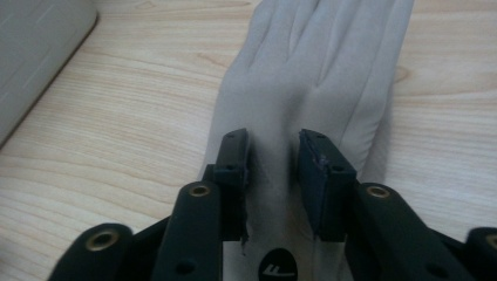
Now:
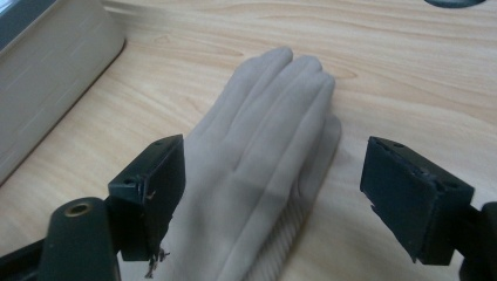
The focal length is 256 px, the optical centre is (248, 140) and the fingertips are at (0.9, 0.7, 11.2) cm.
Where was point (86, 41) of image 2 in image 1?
[54, 6]
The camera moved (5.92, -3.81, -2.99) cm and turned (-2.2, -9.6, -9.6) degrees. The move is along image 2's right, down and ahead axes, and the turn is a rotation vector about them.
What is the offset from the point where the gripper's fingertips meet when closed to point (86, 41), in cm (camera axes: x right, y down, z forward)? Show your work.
Match in image 1: (54, 6)
Lens distortion: small
With the camera's turn undone = (54, 6) rotated by (2.2, 9.6, 9.6) degrees = (134, -18)
Shift in y = -18 - 41 = -59 px
Pixels from centre = -18 - 140 = -158 px
Depth = (focal length * move down - pixels from centre * move ahead) / shift = (256 * (-3.81) - (-158) * (-2.99)) / (-59) = (-975.36 - 472.42) / (-59) = -1447.78 / (-59) = 24.5 cm
Right of the camera: about -15.7 cm
Down from the camera: about -9.6 cm
From the fingertips = (right, down, depth) - fingertips = (-15.7, -9.6, 24.5) - (0.9, 0.7, 11.2) = (-16.6, -10.3, 13.3) cm
If I closed now, would that point be between the fingertips? no
